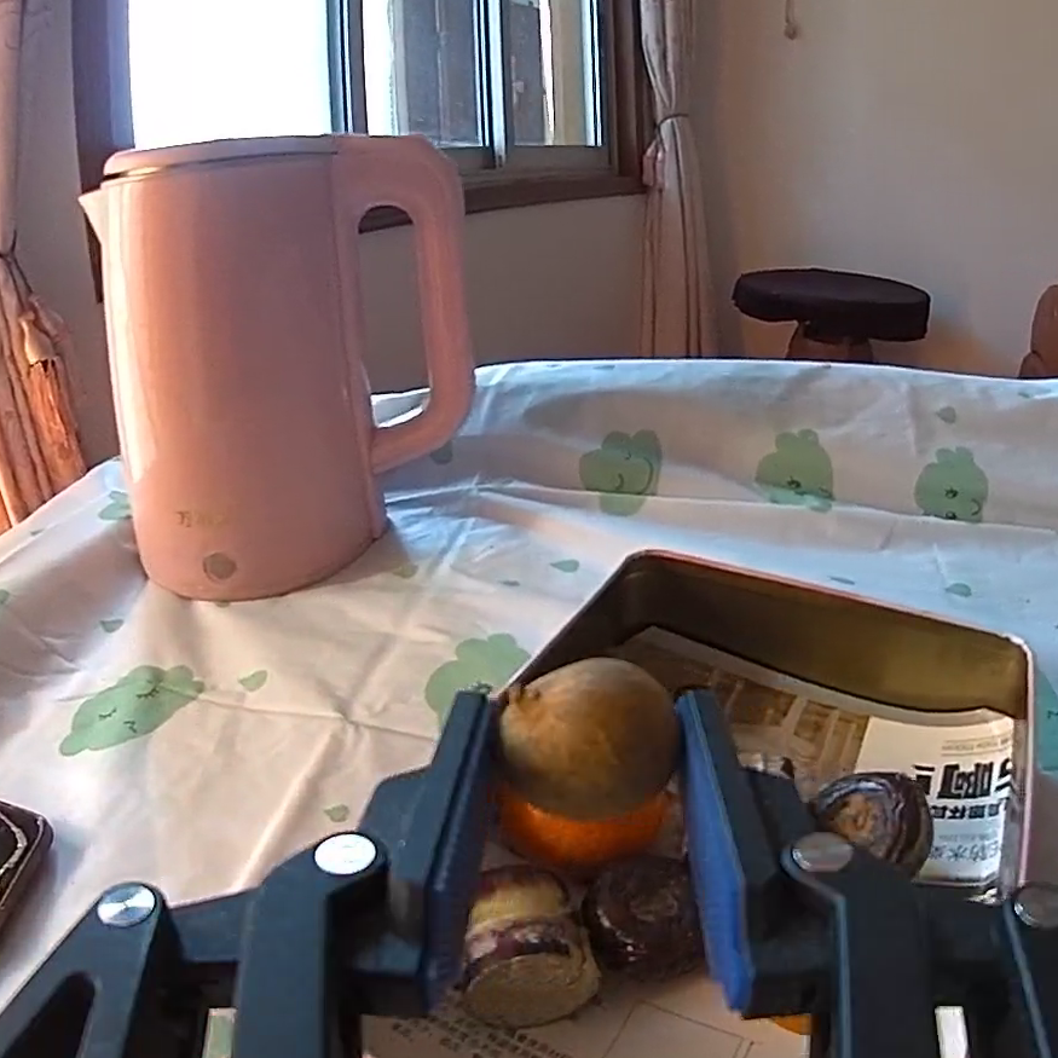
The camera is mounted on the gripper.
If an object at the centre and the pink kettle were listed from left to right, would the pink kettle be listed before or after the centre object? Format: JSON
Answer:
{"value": "before"}
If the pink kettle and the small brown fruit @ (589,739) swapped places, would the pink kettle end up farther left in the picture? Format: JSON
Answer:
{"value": "no"}
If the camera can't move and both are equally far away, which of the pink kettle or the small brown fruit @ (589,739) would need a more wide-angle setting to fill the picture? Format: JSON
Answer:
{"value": "the pink kettle"}
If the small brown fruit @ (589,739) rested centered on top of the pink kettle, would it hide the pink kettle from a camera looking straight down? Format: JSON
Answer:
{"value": "no"}
